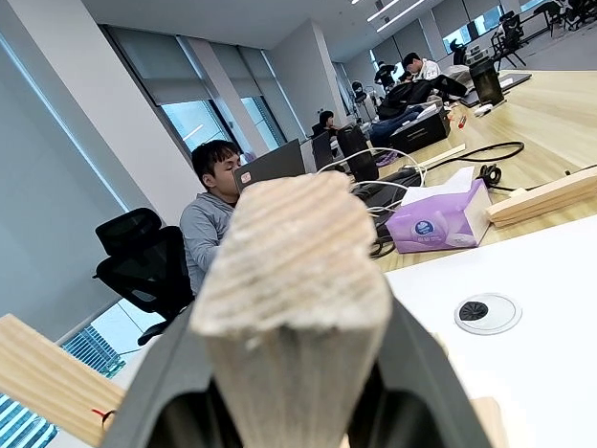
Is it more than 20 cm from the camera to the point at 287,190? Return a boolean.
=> False
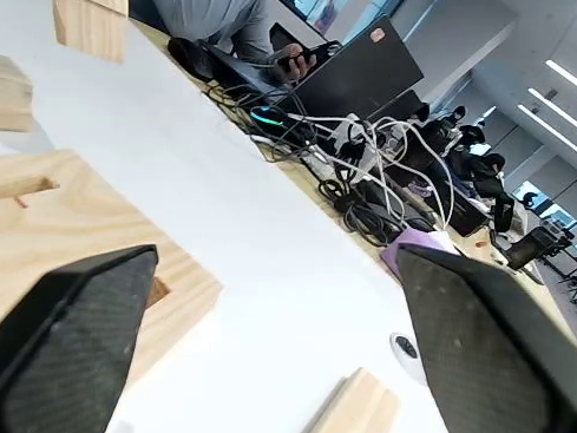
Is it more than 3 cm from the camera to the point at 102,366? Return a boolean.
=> True
